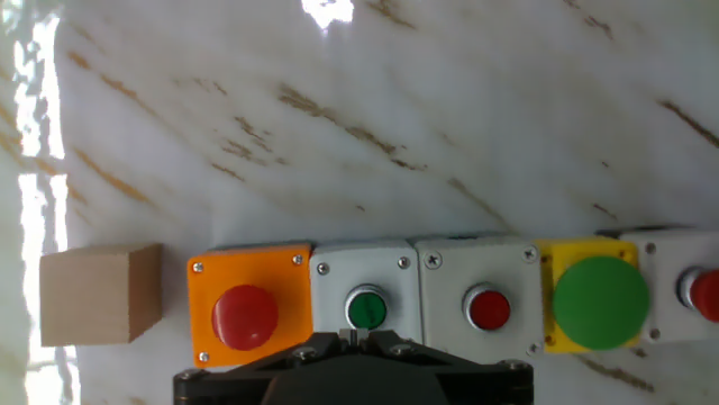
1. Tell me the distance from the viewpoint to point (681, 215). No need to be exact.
41 cm
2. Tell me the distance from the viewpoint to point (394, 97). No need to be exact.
40 cm
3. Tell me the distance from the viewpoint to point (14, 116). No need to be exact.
39 cm
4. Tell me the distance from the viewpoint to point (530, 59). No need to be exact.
40 cm
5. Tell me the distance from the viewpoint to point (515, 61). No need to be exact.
40 cm
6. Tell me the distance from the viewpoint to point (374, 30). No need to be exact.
39 cm
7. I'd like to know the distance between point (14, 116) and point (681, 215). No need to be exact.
53 cm
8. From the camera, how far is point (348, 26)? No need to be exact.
39 cm
